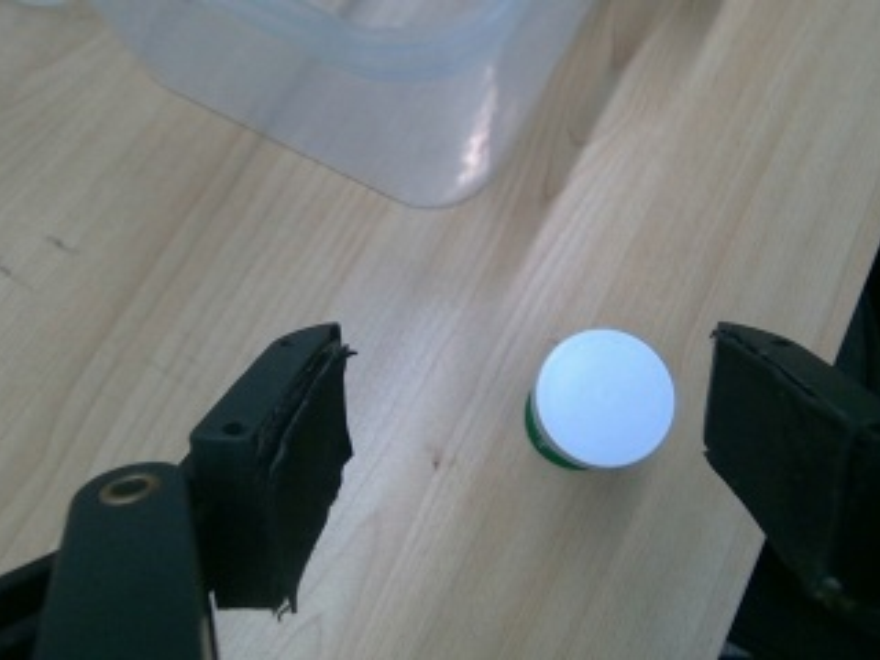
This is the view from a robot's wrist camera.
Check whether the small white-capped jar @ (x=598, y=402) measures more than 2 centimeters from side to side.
yes
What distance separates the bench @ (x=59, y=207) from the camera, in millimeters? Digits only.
250
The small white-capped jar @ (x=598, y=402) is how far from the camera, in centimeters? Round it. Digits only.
17
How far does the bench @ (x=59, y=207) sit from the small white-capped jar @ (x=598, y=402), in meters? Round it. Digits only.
0.24
